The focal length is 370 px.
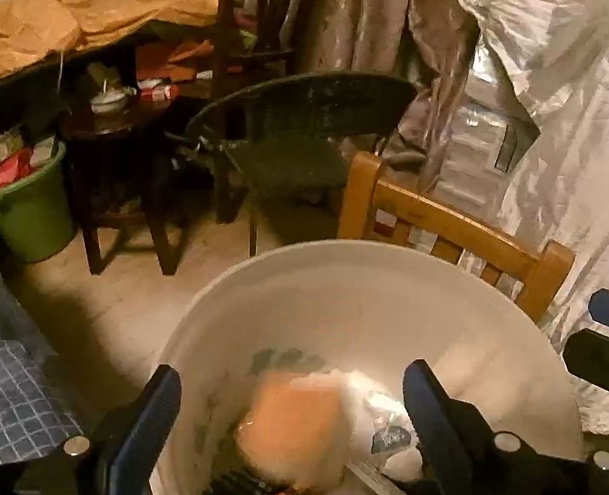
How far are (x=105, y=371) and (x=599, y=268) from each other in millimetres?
965

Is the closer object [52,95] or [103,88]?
[52,95]

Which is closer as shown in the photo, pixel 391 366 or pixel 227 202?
pixel 391 366

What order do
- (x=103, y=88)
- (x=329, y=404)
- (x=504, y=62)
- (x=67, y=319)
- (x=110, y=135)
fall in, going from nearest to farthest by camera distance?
1. (x=329, y=404)
2. (x=504, y=62)
3. (x=110, y=135)
4. (x=67, y=319)
5. (x=103, y=88)

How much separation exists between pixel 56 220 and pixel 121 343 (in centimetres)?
49.4

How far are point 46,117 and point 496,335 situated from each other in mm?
1257

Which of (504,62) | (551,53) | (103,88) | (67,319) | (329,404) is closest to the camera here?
(329,404)

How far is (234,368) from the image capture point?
0.277 meters

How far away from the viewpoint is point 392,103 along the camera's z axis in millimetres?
680

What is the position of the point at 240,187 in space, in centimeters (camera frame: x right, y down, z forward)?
(-22.7, -21.5, 129.4)

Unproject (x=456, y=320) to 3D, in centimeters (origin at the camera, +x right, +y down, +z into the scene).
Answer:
(11.6, 5.3, 26.0)

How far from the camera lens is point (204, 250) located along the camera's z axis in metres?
1.110

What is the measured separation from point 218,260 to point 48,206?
571mm

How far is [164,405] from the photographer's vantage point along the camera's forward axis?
9.2 centimetres

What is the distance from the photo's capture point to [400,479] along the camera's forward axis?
0.266 metres

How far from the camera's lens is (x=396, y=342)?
0.308m

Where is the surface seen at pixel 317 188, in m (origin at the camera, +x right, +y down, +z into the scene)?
(0.031, -0.143, 0.895)

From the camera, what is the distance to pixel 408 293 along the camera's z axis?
280 mm

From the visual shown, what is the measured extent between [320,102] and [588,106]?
44.3cm

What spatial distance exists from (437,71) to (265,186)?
22.09 inches

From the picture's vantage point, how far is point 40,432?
0.160m

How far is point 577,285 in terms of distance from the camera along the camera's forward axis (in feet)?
1.174
